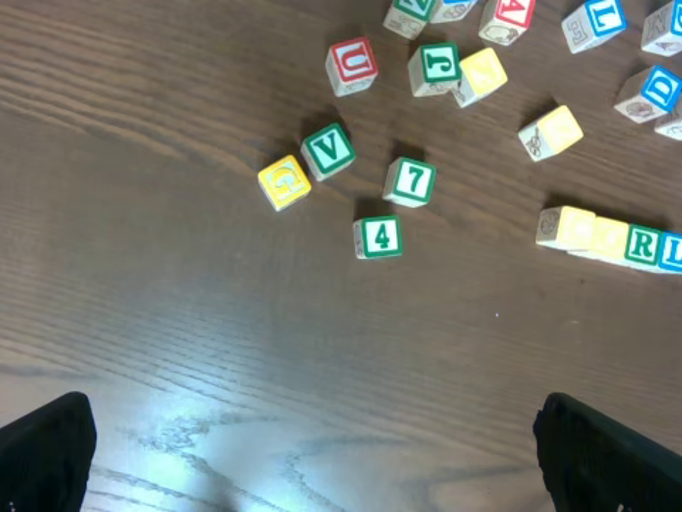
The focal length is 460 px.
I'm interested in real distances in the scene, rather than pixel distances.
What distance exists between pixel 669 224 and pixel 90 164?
495 mm

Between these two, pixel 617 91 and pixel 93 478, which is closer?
pixel 93 478

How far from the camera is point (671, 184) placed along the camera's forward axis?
427mm

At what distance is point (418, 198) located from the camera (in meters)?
0.356

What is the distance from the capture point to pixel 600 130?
416 mm

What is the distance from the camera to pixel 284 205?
1.132 ft

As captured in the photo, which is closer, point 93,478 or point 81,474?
point 81,474

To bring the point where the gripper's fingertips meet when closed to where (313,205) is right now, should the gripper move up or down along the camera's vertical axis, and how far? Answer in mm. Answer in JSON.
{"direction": "up", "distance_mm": 74}

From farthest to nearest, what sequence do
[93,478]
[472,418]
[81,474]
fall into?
[472,418] → [93,478] → [81,474]

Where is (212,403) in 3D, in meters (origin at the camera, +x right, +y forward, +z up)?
(-0.102, 0.359, -0.116)

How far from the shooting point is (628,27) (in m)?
0.422

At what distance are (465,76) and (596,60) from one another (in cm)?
14.0

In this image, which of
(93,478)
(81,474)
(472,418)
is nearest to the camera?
(81,474)

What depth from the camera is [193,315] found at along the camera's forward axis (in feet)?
1.171

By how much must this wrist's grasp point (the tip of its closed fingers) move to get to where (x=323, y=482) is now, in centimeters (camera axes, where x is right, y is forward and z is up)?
(-0.8, 27.8, -15.0)

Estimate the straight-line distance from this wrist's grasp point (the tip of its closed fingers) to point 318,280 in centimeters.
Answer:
27.9

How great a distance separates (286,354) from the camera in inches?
14.52

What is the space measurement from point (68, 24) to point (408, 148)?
0.286 m

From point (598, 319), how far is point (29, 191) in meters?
0.481

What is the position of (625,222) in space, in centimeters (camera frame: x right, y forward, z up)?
(24.9, 41.9, 2.9)

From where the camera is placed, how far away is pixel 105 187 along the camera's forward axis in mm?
347

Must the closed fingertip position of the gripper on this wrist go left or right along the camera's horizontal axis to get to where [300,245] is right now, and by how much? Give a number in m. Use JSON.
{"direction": "left", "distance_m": 0.026}

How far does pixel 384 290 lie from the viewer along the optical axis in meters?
0.383

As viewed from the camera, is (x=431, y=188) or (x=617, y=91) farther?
(x=617, y=91)

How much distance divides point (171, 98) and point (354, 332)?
23.7cm

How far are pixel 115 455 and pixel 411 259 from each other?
28.1cm

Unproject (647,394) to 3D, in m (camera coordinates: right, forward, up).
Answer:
(0.269, 0.421, -0.122)
